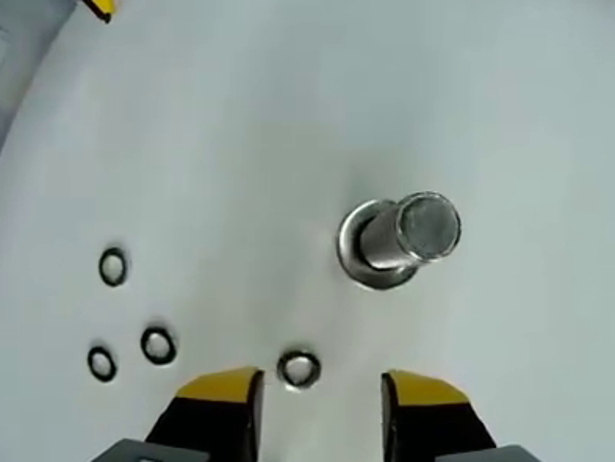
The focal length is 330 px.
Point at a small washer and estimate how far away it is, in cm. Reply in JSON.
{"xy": [299, 368], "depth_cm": 13.6}
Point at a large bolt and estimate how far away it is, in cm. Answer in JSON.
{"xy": [399, 234], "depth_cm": 7.9}
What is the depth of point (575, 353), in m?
0.138
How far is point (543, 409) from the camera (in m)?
0.133
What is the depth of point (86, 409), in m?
0.129
